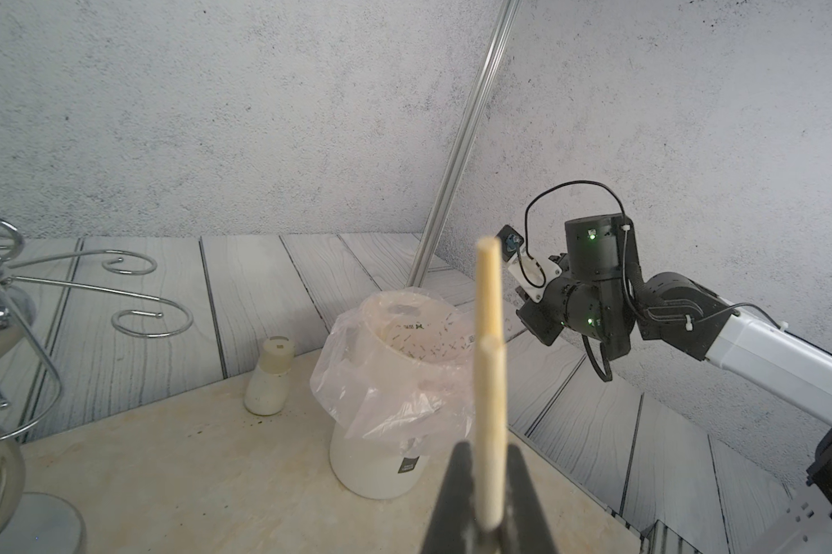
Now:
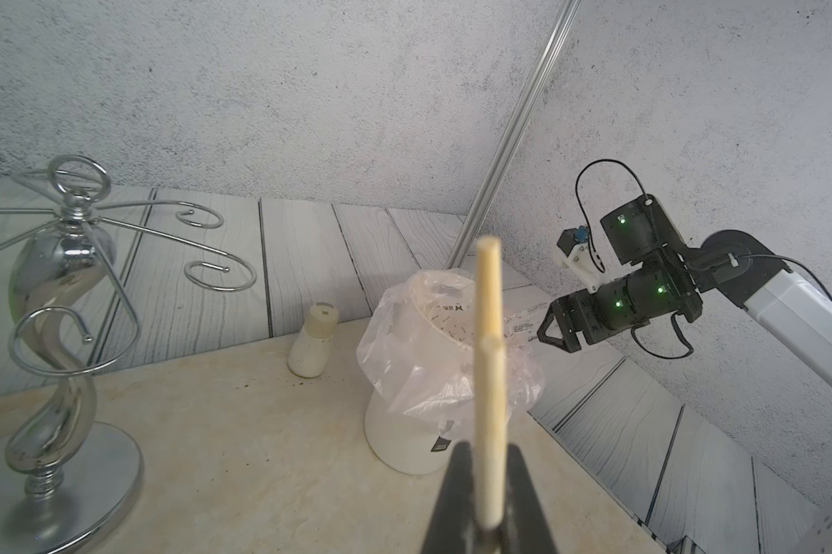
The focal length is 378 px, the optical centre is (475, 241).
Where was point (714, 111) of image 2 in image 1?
[641, 115]
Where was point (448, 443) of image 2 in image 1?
[414, 461]
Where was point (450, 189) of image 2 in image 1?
[404, 208]
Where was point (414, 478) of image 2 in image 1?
[385, 503]
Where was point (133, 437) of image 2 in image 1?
[72, 503]
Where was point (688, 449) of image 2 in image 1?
[650, 436]
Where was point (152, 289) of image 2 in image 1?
[87, 343]
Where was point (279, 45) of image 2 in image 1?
[208, 83]
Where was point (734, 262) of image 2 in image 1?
moved
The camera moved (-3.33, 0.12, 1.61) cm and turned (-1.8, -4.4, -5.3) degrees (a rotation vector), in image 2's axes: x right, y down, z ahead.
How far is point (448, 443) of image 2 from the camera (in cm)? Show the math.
In image 1: (414, 461)
Lens distortion: small, but non-square pixels can throw off triangulation
Estimated depth ≈ 56.2 cm
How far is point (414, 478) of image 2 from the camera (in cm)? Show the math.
In image 1: (385, 503)
Lens distortion: small, but non-square pixels can throw off triangulation
Estimated depth ≈ 56.6 cm
